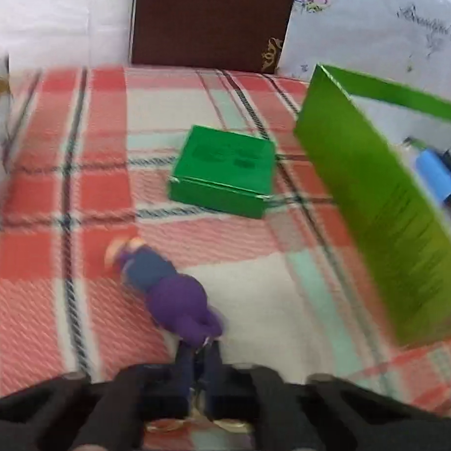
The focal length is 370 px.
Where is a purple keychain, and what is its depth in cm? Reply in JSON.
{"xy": [175, 299], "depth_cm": 14.8}
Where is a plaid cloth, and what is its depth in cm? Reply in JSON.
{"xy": [30, 305], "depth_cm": 16.6}
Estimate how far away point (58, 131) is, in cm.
25.4
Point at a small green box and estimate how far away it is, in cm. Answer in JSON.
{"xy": [221, 170], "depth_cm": 21.3}
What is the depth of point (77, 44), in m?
0.34
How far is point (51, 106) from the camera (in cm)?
27.7
